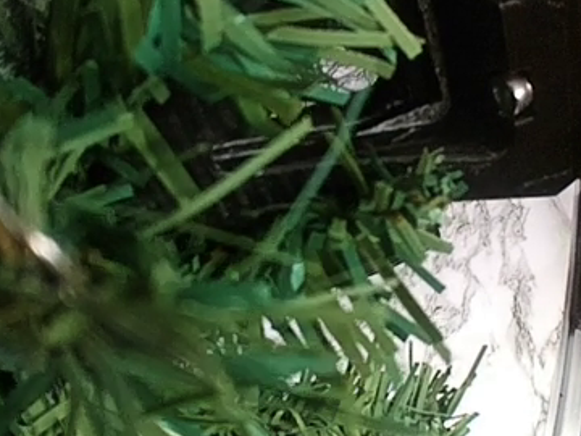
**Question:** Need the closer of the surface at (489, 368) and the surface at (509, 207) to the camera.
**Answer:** The surface at (489, 368).

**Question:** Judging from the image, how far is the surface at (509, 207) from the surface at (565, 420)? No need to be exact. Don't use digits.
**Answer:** Twenty-three centimetres.

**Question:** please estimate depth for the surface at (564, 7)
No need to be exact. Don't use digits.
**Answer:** Seven centimetres.

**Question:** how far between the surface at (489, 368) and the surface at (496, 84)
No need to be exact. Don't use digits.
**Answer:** Forty centimetres.

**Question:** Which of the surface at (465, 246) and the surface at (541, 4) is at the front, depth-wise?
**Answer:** The surface at (541, 4).

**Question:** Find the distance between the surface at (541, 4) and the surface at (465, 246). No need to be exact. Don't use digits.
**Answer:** Forty-five centimetres.

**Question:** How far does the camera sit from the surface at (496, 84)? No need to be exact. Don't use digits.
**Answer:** Eight centimetres.

